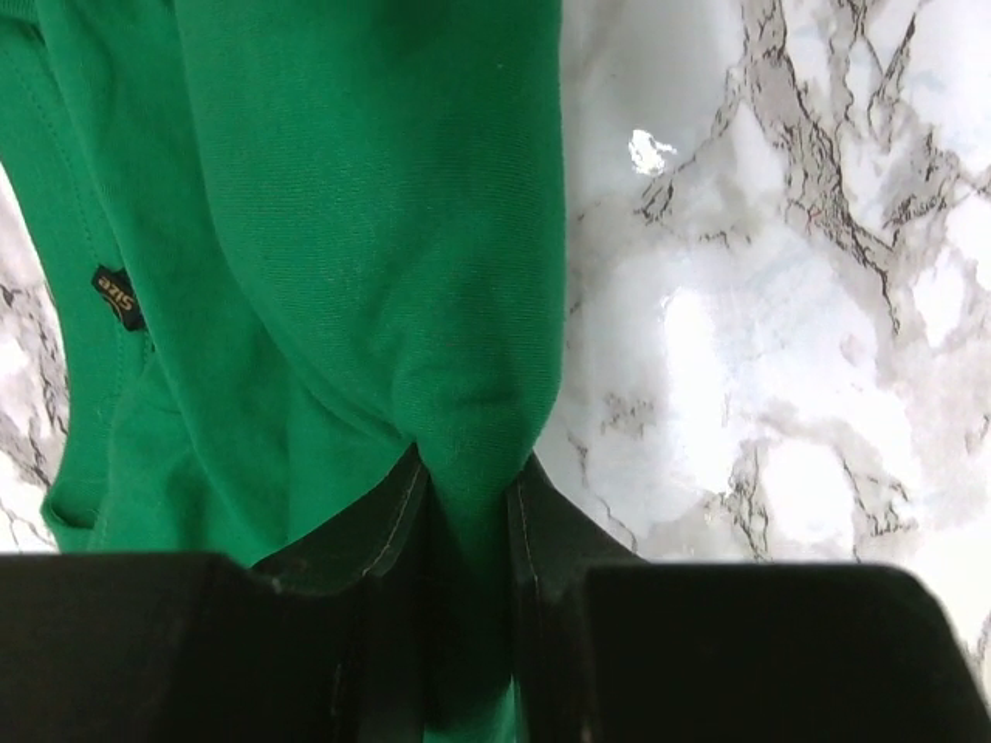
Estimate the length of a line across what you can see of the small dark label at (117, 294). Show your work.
Physical size ≈ 2.0 cm
Endpoints: (102, 265), (135, 330)
Size in pixels = √((135 − 102)² + (330 − 265)²) = 73 px
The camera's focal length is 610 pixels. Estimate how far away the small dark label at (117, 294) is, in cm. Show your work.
Depth = focal length × physical size / size in pixels = 610 × 2.0 / 73 = 16.7 cm
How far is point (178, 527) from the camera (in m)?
0.159
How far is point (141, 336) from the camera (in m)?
0.165
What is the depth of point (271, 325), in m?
0.142
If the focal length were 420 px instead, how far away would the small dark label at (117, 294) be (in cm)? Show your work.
Depth = focal length × physical size / size in pixels = 420 × 2.0 / 73 = 11.5 cm
